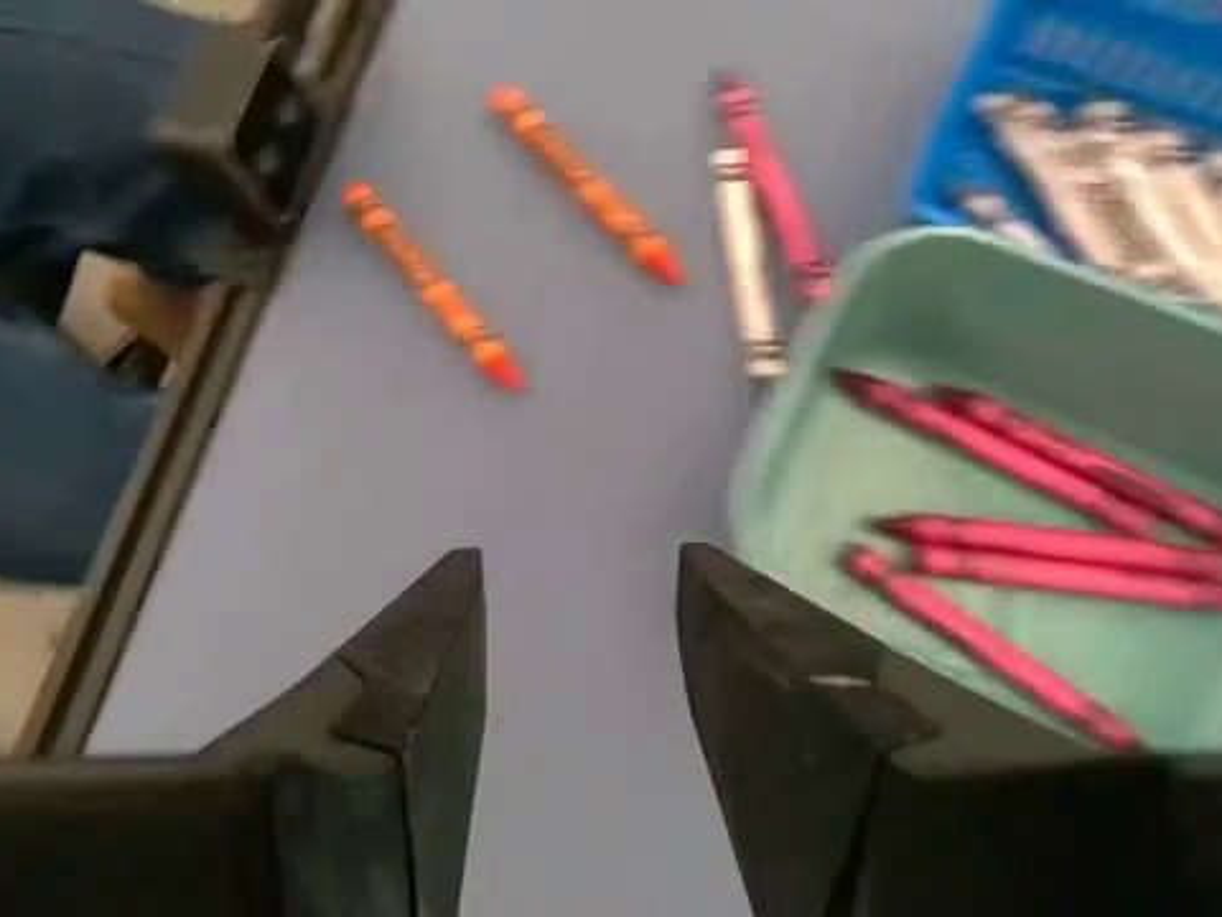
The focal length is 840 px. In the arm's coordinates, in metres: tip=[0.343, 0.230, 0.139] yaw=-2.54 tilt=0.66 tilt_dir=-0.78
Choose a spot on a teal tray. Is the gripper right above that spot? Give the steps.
Teal tray: at (1014, 383)
Spot straight below the gripper: (609, 659)
Gap right in the image ≈ 0.115 m
Gap up in the image ≈ 0.074 m
Image right, in the arm's axes = (cos(yaw), sin(yaw)) = (cos(-2.54), sin(-2.54)) = (-0.824, -0.566)
Image up, in the arm's axes = (-sin(yaw), cos(yaw)) = (0.566, -0.824)
Move = gap right × image right + gap up × image up = 0.115 × (-0.824, -0.566) + 0.074 × (0.566, -0.824) = (-0.053, -0.126) m
Target = tip + move = (0.343, 0.230) + (-0.053, -0.126) = (0.290, 0.104) m
Distance to move = √((-0.053)² + (-0.126)²) = 0.137 m
Lined up (within 0.02 m)? 0.137 ≥ 0.02, so no
